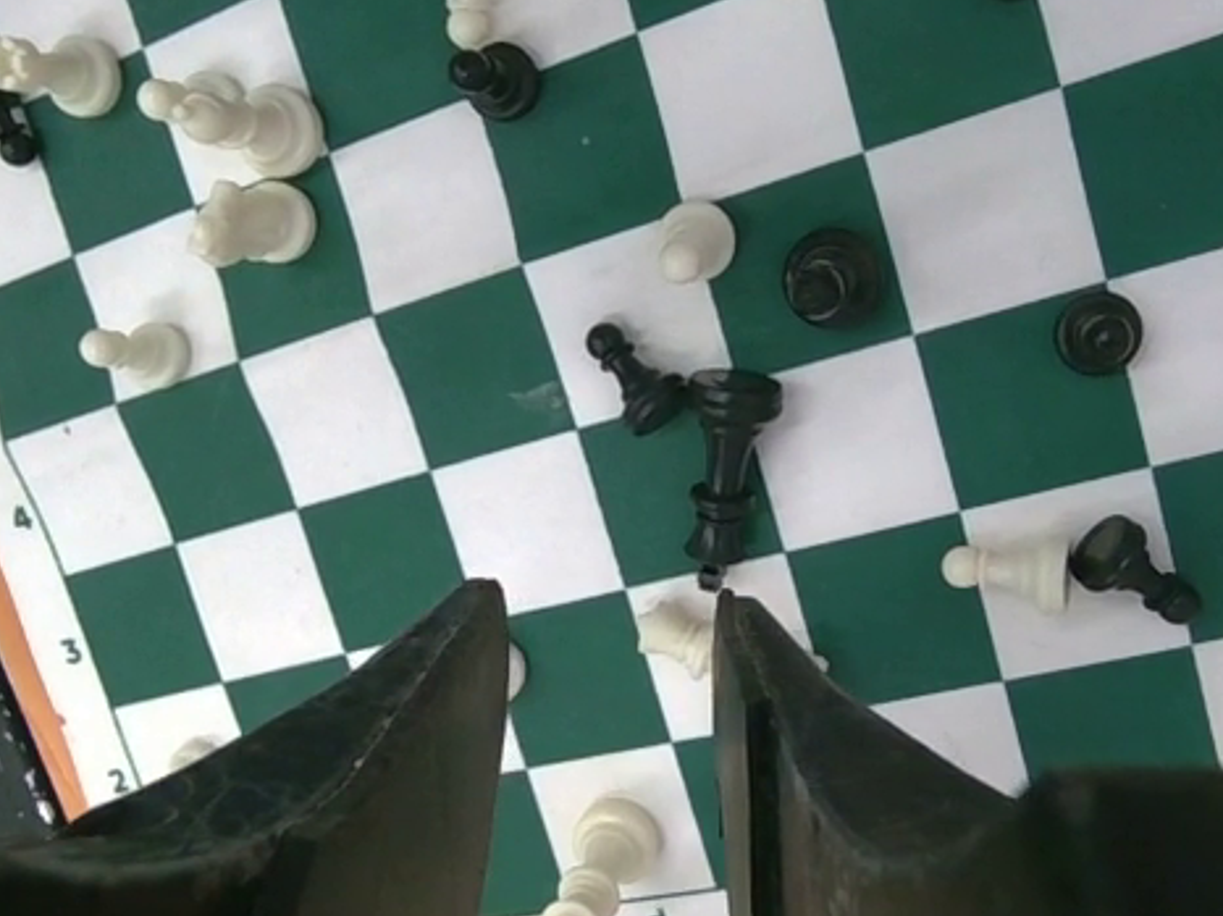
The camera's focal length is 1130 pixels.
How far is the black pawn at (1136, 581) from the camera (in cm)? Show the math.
Physical size ≈ 2.4 cm
Edges: (1087, 532), (1178, 623)
Size in the image = √((1178 − 1087)² + (623 − 532)²) = 129 px
Distance from the camera = focal length × physical size ÷ size in the image = 1130 × 2.4 ÷ 129 = 21.0 cm
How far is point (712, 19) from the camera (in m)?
0.221
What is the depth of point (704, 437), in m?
0.230
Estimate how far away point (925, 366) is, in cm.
22.4
